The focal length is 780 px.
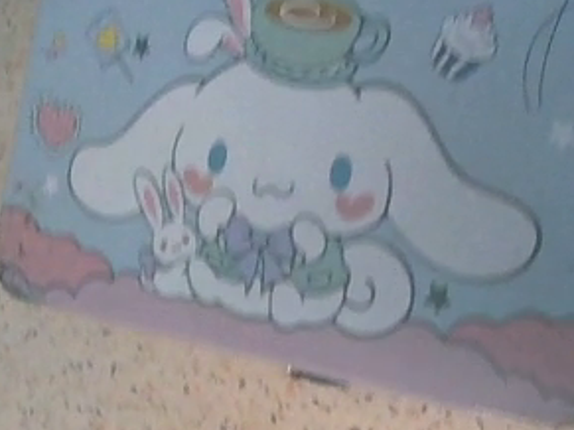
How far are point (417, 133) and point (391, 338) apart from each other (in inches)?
1.76

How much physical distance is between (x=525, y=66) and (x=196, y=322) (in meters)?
0.097

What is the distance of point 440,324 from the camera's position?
159mm

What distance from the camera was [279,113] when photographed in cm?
18.7

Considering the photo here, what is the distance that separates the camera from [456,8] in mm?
167

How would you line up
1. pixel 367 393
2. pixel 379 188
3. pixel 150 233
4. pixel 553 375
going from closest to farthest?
pixel 553 375 < pixel 379 188 < pixel 150 233 < pixel 367 393

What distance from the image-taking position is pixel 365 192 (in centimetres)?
17.2

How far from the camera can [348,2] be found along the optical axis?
0.181 m

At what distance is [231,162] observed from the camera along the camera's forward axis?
0.630 feet

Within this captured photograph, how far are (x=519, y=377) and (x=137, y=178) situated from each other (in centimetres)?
11.1

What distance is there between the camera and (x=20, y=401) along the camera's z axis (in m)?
0.322

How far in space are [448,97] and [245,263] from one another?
0.201 ft

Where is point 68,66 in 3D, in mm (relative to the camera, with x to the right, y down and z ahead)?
(-60, -41, 225)

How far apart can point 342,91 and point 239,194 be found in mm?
35

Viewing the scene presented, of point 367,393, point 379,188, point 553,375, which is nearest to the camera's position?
point 553,375

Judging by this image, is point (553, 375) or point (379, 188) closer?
point (553, 375)

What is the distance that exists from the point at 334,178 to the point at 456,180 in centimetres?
2.9

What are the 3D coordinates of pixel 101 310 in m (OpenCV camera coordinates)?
(-0.048, 0.025, 0.206)

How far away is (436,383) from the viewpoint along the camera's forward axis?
0.515ft

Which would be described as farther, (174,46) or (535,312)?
(174,46)

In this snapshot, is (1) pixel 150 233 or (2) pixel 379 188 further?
(1) pixel 150 233

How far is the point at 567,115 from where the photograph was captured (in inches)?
5.95

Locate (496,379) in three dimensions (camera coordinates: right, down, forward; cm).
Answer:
(4.2, 3.3, 15.1)
